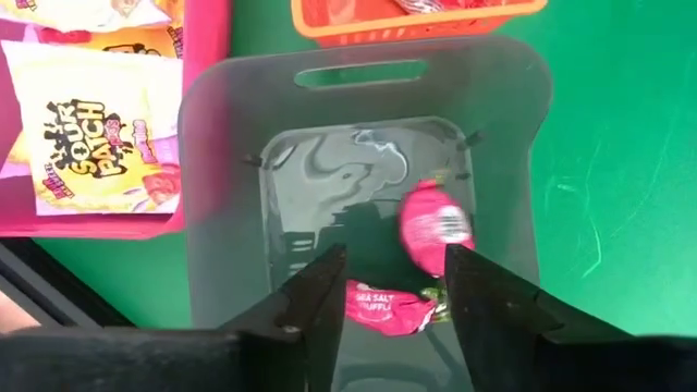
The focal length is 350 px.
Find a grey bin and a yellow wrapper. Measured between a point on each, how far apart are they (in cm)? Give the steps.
Grey bin: pixel (269, 184), depth ~ 20.7 cm
Yellow wrapper: pixel (98, 97), depth ~ 16.6 cm
Gap across the image ~ 8.3 cm
Depth gap = 20.7 - 16.6 = 4.1 cm
Distance = sqrt(gap across the image**2 + depth gap**2) = sqrt(8.3**2 + 4.1**2) = 9.3 cm
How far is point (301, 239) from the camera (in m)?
0.207
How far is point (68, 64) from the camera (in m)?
0.163
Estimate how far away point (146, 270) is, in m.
0.209
